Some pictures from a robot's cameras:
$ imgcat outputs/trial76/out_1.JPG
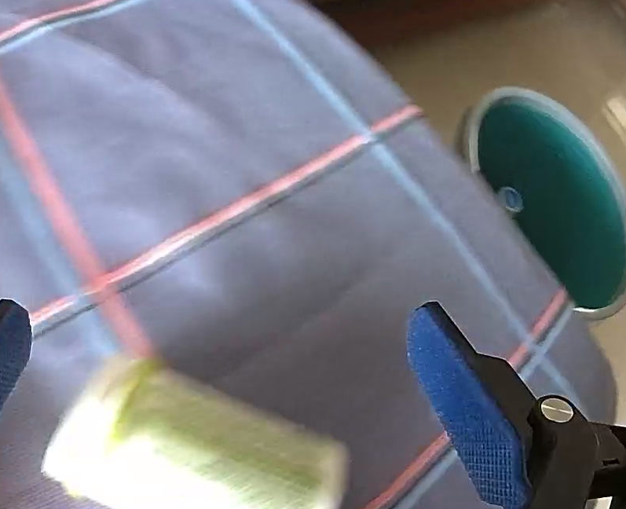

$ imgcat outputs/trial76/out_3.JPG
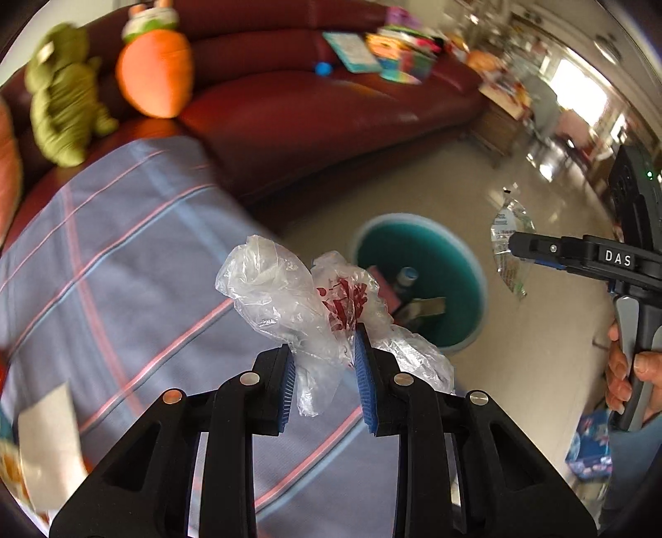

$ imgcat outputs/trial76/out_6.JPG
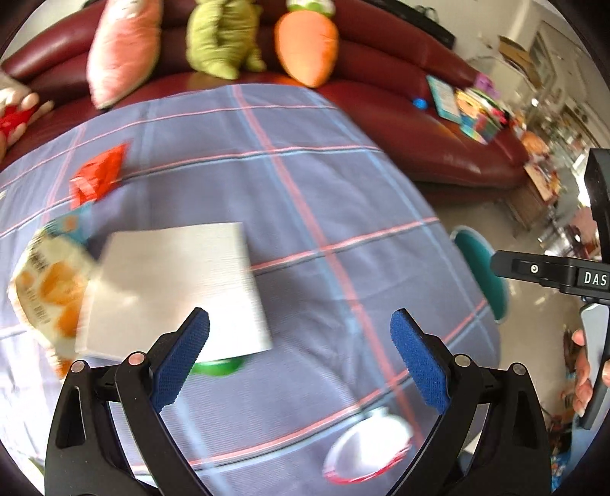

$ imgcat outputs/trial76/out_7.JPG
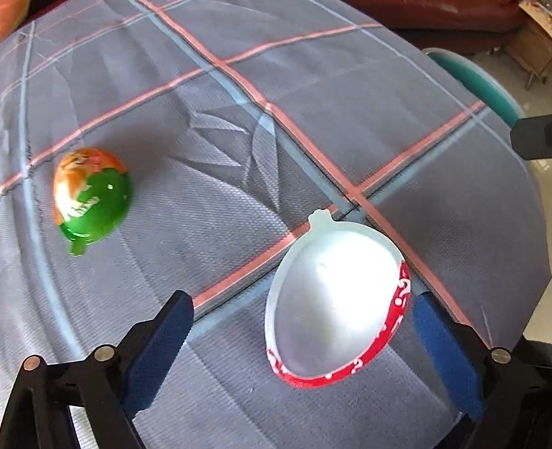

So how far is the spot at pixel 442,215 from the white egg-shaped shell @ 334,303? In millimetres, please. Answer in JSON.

{"answer_mm": 92}

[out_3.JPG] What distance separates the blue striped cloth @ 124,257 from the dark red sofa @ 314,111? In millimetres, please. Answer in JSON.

{"answer_mm": 571}

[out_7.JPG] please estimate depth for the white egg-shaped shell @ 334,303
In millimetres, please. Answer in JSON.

{"answer_mm": 124}

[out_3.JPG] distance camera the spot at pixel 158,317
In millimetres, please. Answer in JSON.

{"answer_mm": 198}

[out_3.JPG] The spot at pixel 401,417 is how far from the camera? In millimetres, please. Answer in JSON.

{"answer_mm": 64}

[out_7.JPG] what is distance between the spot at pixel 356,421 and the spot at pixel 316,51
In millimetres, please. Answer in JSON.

{"answer_mm": 263}

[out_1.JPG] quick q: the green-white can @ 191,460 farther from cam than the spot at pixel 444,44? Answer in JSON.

{"answer": false}

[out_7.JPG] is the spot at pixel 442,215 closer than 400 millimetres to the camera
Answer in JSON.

{"answer": true}

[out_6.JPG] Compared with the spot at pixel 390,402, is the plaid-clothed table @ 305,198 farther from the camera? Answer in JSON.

{"answer": true}

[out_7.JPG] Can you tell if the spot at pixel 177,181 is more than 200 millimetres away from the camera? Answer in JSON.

{"answer": false}

